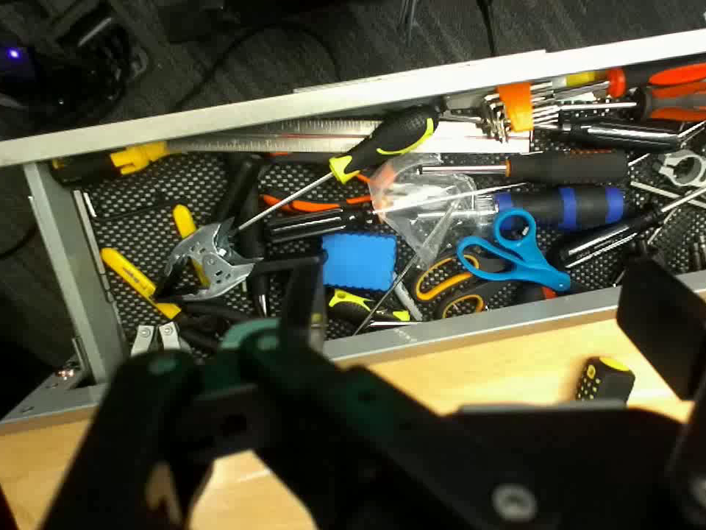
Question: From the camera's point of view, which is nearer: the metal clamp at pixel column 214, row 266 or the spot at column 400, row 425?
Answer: The spot at column 400, row 425.

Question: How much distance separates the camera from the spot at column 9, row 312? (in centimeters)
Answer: ~133.8cm.

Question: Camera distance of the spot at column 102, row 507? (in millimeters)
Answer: ~73mm.

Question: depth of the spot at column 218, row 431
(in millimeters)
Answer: ~102mm.

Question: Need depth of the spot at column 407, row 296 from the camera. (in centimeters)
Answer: ~52.4cm.

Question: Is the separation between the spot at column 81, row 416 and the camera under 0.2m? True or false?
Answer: False.

